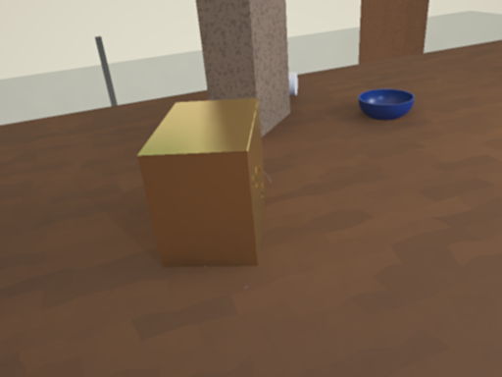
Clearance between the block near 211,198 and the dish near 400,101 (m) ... 0.189
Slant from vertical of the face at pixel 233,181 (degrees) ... 0
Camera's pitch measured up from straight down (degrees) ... 61
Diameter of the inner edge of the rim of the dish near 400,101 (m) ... 0.059
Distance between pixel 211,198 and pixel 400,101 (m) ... 0.342
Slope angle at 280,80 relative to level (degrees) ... 90
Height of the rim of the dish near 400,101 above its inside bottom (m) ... 0.019
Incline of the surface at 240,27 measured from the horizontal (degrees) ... 90
